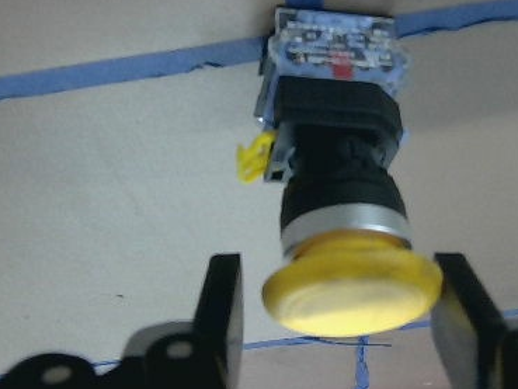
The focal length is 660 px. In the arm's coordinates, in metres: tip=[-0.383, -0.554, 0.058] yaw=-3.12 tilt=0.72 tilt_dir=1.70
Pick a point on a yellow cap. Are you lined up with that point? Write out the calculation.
Yellow cap: at (351, 292)
Where the gripper would land if lowered vertically: (311, 85)
Gap right in the picture ≈ 0.001 m
Gap up in the picture ≈ 0.026 m (measured parallel to the ground, though from here the point appears below the landing spot)
Picture right, in the arm's axes = (cos(yaw), sin(yaw)) = (cos(-3.12), sin(-3.12)) = (-1.000, -0.022)
Picture up, in the arm's axes = (-sin(yaw), cos(yaw)) = (0.022, -1.000)
Move = gap right × picture right + gap up × picture up = 0.001 × (-1.000, -0.022) + 0.026 × (0.022, -1.000) = (0.000, -0.026) m
New position = tip + move = (-0.383, -0.554) + (0.000, -0.026) = (-0.383, -0.580) m
Length of the move = √(0.000² + (-0.026)²) = 0.026 m
Lined up (within 0.02 m)? 0.026 ≥ 0.02, so no
